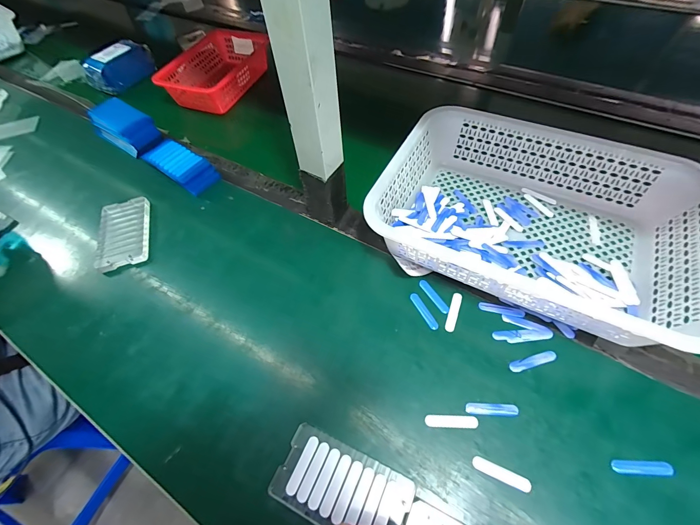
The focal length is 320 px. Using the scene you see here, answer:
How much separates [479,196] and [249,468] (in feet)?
1.485

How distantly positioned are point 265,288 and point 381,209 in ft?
0.602

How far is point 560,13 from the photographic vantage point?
5.289ft

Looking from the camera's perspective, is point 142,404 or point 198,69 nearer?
point 142,404

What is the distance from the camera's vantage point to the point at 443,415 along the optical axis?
1.090 feet

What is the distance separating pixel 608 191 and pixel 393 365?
1.255 ft

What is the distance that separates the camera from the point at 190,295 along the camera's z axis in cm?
43.1

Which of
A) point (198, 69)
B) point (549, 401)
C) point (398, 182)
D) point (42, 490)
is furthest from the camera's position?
point (42, 490)

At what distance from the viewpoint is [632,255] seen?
41.4 centimetres

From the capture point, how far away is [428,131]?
47.2cm

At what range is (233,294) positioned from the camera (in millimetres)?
425

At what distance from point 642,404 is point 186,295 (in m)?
0.531

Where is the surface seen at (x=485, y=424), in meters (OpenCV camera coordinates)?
(0.136, 0.163, 0.324)

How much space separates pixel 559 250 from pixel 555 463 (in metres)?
0.251

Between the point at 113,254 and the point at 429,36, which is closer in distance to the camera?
the point at 113,254

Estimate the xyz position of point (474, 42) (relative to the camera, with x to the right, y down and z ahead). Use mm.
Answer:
(561, -994, 1464)

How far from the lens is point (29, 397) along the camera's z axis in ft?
1.913

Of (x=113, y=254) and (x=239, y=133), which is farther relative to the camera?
(x=239, y=133)

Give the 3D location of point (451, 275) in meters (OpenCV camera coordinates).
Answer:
(0.123, 0.016, 0.392)

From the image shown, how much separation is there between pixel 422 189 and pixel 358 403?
319mm

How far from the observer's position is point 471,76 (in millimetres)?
657

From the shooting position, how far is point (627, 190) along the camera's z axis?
17.09 inches

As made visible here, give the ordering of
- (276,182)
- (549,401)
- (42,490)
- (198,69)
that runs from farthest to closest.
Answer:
(42,490) → (198,69) → (276,182) → (549,401)
